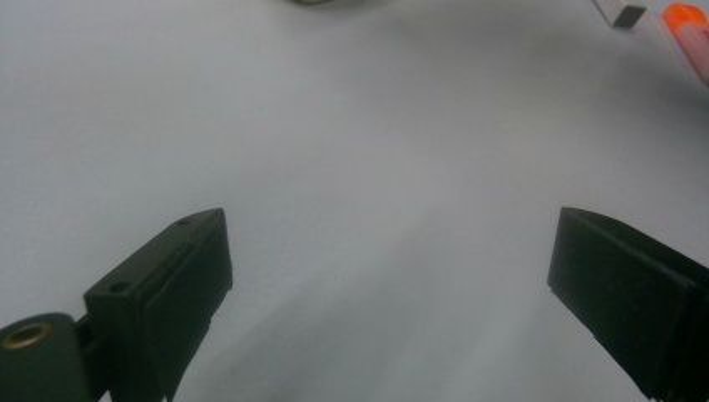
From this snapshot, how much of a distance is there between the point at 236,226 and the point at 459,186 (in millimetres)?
106

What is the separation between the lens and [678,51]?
11.91 inches

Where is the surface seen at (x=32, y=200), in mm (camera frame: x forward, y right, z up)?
(147, -131, 1)

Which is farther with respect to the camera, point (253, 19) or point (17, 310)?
point (253, 19)

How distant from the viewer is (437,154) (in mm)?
191

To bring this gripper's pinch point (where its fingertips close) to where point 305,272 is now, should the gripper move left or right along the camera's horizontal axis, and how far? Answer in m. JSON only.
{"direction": "left", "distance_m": 0.029}

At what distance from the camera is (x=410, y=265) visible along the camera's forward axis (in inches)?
5.90

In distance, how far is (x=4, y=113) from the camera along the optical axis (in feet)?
0.57

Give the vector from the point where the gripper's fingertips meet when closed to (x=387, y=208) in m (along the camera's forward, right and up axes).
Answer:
(0.053, 0.005, 0.004)

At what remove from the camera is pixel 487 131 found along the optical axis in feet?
0.68

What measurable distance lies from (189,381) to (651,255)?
12.7 centimetres

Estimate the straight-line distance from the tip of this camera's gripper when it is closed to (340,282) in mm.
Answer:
40

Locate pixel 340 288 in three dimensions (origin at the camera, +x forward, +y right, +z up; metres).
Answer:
(0.140, -0.006, -0.034)

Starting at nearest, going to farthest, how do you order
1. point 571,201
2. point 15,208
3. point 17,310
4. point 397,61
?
point 17,310 < point 15,208 < point 571,201 < point 397,61

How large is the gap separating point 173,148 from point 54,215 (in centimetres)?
5.4

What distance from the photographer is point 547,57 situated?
0.27 meters

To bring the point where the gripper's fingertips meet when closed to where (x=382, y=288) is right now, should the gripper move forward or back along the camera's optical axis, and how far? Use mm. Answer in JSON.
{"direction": "forward", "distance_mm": 29}

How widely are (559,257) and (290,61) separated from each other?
0.632ft

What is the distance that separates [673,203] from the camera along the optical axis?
191mm

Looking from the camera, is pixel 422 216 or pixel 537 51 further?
pixel 537 51

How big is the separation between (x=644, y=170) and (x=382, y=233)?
6.42 inches

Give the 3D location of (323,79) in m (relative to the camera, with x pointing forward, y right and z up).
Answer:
(0.219, -0.019, 0.073)

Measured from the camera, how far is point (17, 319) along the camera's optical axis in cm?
12.0

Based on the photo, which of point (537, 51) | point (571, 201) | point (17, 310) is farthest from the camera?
point (537, 51)

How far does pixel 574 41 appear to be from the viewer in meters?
0.29

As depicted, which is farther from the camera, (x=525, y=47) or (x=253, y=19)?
(x=525, y=47)

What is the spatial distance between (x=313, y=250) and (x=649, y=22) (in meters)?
0.39
